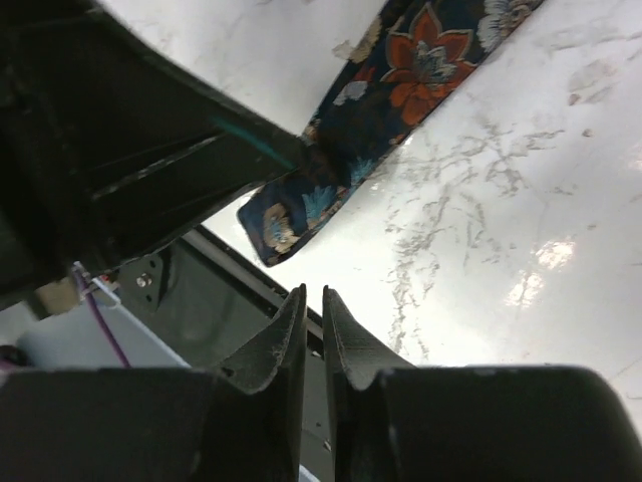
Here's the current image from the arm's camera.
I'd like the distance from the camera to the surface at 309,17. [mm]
170 millimetres

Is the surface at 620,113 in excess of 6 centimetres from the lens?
Yes

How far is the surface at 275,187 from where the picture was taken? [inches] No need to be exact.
7 inches

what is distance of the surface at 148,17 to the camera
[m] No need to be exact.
0.22 metres

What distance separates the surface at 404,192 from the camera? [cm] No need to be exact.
18 centimetres

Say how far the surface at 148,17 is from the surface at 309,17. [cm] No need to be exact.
11 centimetres

